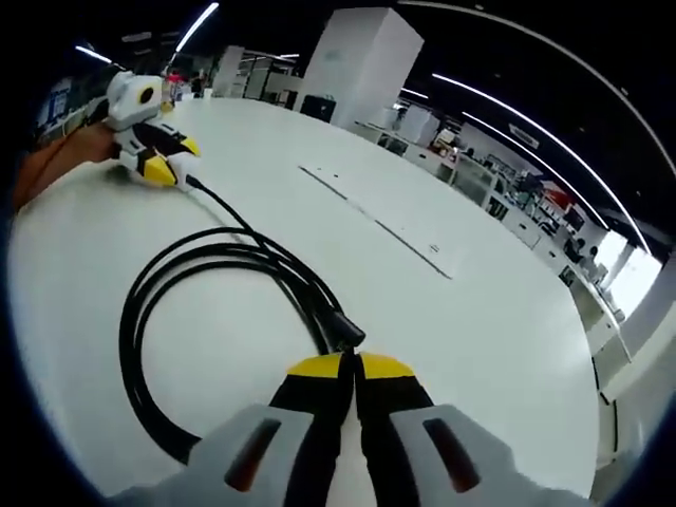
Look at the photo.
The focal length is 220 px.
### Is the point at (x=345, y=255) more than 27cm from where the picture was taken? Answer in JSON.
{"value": false}

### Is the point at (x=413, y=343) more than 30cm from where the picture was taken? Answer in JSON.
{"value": false}

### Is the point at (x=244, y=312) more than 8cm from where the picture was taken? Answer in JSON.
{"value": true}

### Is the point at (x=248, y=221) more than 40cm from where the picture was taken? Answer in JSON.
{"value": false}

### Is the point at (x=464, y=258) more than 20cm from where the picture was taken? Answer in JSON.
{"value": true}

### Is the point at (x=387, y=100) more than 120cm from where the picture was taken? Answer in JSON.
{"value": true}

